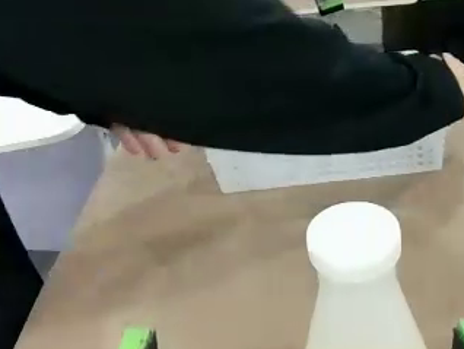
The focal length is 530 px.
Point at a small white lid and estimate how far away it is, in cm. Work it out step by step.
Position in the image: (355, 238)
Endpoints: (307, 241), (400, 241)
Size in pixels = 400 - 307 = 93 px
Actual size: about 5.0 cm
Depth = focal length * actual size / size in pixels = 530 * 5.0 / 93 = 28.5 cm
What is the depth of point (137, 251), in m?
0.560
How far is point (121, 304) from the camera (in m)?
0.497
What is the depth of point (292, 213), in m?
0.582
